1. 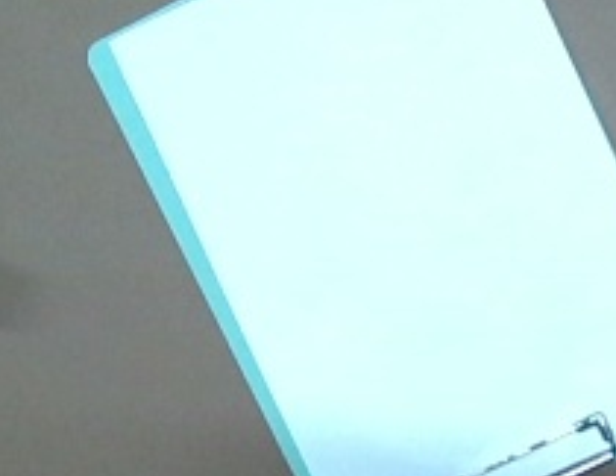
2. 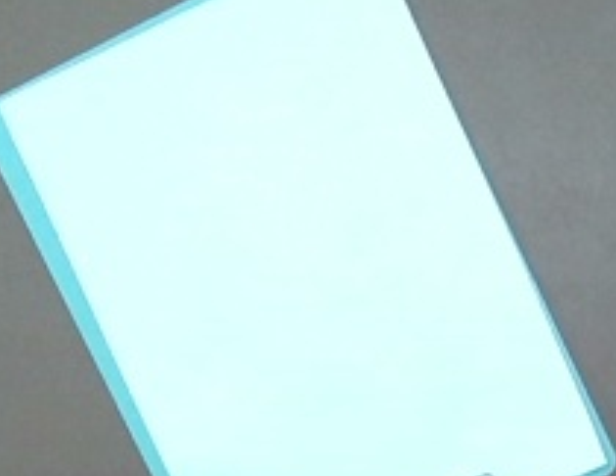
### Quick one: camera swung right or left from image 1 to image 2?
right

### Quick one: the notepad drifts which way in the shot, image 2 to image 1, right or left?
right

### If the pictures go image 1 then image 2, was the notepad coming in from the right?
yes

